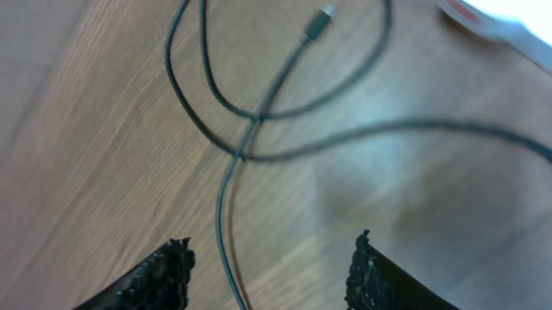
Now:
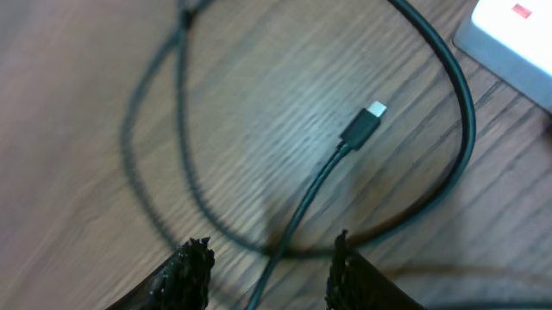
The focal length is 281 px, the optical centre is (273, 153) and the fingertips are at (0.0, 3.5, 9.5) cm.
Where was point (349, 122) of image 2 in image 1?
[310, 21]
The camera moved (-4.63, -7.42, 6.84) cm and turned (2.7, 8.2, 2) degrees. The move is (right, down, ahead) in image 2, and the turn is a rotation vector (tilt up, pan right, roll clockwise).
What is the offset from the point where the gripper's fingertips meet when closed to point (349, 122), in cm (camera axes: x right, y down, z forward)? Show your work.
Match in image 1: (310, 21)
Lens distortion: small
With the camera's turn undone = (310, 21) rotated by (-2.7, -8.2, -2) degrees = (265, 37)
Disparity in y = 37 - 122 = -85 px
Pixels from centre = 37 - 153 = -116 px
Depth = (focal length * move down - pixels from centre * move ahead) / disparity = (281 * (-7.42) - (-116) * 6.84) / (-85) = (-2085.02 - (-793.44)) / (-85) = -1291.58 / (-85) = 15.2 cm
Right of the camera = (x - centre x) * depth / focal length = (349 - 273) * 15.2 / 281 = 4.1 cm
Down from the camera = (y - centre y) * depth / focal length = (122 - 153) * 15.2 / 281 = -1.7 cm
Offset = (right, down, depth) - fingertips = (4.1, -1.7, 15.2) - (0.0, 3.5, 9.5) = (4.1, -5.2, 5.7) cm
Between the fingers? no
